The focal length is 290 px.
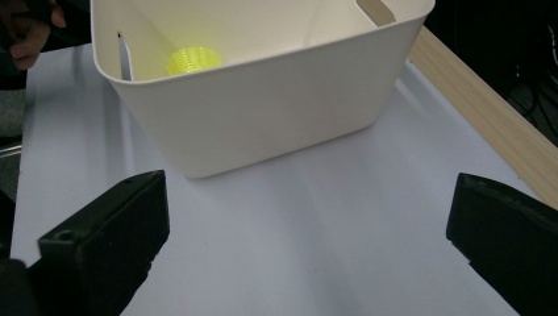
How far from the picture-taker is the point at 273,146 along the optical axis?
0.293m

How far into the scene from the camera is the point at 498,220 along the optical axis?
71mm

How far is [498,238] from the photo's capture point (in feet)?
0.234

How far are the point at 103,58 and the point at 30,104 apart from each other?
0.246 meters

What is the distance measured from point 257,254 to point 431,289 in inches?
6.12

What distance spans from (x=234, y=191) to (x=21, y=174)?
0.772ft

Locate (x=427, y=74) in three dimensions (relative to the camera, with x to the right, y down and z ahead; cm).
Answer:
(22.5, -12.7, 42.7)

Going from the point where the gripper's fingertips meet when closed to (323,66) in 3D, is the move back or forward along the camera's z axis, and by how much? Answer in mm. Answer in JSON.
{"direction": "forward", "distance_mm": 102}

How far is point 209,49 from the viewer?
339 mm

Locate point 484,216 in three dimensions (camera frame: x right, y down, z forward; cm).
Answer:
(5.4, 1.5, 7.4)

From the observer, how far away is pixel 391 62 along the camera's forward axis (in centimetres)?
24.3

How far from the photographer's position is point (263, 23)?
371 millimetres

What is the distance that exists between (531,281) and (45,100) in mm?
477

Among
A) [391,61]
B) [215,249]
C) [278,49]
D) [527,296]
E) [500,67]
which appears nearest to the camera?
[527,296]

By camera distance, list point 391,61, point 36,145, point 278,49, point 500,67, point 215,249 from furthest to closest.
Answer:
1. point 500,67
2. point 278,49
3. point 36,145
4. point 215,249
5. point 391,61

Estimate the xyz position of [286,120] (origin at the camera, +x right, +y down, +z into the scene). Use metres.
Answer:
(0.008, -0.035, 0.260)

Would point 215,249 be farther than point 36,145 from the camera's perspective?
No

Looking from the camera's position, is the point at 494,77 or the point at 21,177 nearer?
the point at 21,177

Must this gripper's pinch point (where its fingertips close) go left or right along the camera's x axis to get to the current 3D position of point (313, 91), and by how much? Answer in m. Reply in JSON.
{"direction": "right", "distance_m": 0.021}

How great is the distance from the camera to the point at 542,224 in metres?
0.061

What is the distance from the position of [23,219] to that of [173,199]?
0.148m

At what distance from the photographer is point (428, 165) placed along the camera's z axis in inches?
12.35

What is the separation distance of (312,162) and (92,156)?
0.248 meters

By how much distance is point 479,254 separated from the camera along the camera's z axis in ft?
0.253

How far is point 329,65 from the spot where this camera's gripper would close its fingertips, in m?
0.134

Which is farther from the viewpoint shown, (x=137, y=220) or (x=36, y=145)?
(x=36, y=145)

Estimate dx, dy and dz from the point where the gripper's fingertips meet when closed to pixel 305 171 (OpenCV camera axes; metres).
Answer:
(0.021, 0.006, 0.197)
